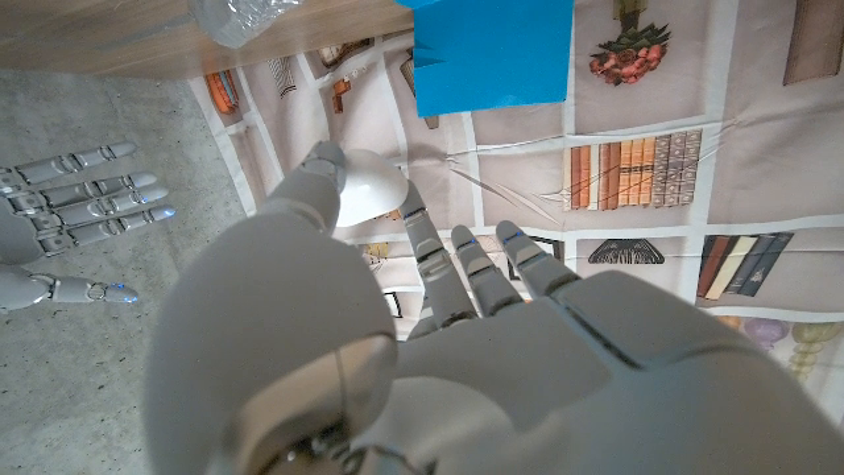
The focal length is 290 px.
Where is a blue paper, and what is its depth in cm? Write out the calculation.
Pixel: (493, 44)
Opposite edges: (414, 58), (567, 58)
Apparent size = 567 − 414 = 153 px
Physical size ≈ 20.9 cm
Depth = focal length × physical size ÷ apparent size = 290 × 20.9 ÷ 153 = 39.6 cm
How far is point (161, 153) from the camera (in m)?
0.725
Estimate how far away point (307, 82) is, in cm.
64.8
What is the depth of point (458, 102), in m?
0.440
